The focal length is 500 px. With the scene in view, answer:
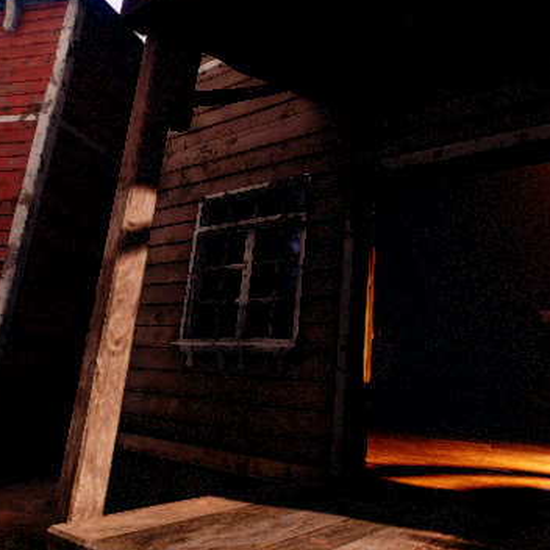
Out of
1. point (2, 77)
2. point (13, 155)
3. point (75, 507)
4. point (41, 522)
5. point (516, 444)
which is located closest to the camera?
point (75, 507)

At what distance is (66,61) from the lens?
739 centimetres

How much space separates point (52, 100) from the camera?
23.7ft

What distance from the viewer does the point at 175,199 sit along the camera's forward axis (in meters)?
5.52

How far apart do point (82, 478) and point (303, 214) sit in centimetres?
259

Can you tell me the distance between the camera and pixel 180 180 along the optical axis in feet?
18.2

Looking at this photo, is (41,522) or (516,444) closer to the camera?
(41,522)

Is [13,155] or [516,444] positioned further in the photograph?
[13,155]

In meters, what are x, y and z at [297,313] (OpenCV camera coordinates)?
(0.20, 0.29, 4.06)

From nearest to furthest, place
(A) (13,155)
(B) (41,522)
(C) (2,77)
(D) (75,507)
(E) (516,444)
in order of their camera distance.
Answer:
1. (D) (75,507)
2. (B) (41,522)
3. (E) (516,444)
4. (A) (13,155)
5. (C) (2,77)

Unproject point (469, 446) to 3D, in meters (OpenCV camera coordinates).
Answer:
(2.42, 2.08, 6.12)

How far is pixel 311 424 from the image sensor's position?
3817 millimetres

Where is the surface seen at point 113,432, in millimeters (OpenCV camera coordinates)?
(-739, 719, 2494)

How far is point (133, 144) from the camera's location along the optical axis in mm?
2704

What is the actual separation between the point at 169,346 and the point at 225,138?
7.16ft

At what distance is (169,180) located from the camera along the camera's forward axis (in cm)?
568

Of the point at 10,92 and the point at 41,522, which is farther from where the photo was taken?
the point at 10,92

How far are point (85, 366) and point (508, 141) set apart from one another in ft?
9.31

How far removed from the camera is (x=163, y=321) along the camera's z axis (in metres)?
5.18

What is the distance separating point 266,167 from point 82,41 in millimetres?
4827

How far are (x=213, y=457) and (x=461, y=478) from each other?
1.96 m

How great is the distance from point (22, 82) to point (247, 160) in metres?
4.63

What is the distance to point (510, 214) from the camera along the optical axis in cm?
906
